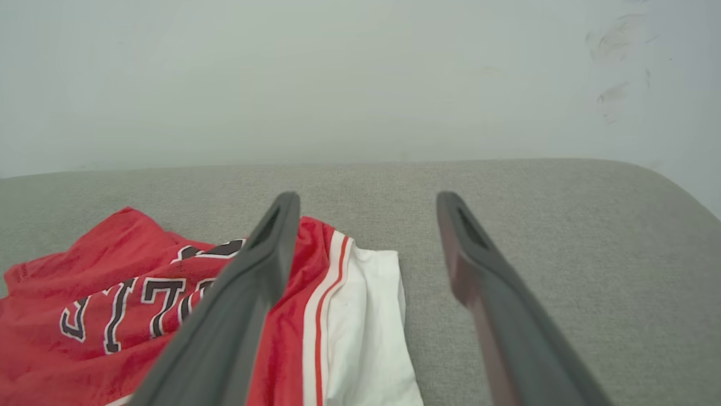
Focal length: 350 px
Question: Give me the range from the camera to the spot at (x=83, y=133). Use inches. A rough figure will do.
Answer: 29 in

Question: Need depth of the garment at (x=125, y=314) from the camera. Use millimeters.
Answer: 253 mm

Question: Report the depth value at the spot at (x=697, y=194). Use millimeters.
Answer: 638 mm

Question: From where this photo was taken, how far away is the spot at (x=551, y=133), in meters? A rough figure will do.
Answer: 0.61 m

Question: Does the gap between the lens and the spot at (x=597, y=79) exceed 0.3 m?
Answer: Yes

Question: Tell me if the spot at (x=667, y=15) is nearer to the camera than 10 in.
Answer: No

